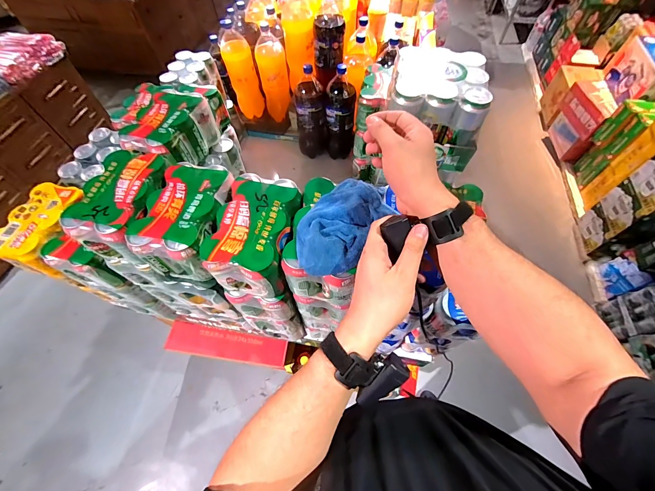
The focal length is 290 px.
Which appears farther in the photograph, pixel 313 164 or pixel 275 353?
pixel 313 164

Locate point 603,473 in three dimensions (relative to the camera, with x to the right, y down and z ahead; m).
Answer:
(0.224, 0.185, 0.235)

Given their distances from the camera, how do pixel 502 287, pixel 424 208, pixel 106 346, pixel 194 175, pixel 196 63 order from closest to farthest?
pixel 502 287 < pixel 424 208 < pixel 194 175 < pixel 196 63 < pixel 106 346

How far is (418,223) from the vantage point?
0.35 meters

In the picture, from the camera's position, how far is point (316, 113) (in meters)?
1.06

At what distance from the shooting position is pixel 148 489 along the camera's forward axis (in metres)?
1.41

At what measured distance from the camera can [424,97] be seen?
58.4cm

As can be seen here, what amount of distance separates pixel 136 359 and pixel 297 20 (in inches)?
74.64

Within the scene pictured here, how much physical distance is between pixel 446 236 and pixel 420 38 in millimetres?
1475

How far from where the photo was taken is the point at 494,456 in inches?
10.96

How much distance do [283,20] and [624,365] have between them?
1.21 metres

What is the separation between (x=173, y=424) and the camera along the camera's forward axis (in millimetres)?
1468

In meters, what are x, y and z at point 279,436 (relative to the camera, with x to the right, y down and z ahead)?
(-0.051, 0.204, 0.309)

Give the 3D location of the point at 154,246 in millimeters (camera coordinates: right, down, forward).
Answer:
(-279, 1, 469)

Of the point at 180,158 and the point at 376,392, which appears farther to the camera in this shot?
the point at 180,158

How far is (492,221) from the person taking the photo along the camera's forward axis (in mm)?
2167

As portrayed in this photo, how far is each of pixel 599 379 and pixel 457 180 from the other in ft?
7.86

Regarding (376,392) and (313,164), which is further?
(313,164)

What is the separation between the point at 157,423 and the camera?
1.50 m

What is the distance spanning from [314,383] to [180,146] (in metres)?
0.58

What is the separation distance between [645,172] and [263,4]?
2.22 metres

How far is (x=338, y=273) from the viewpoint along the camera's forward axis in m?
0.43

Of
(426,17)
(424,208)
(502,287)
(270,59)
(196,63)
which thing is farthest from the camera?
(426,17)
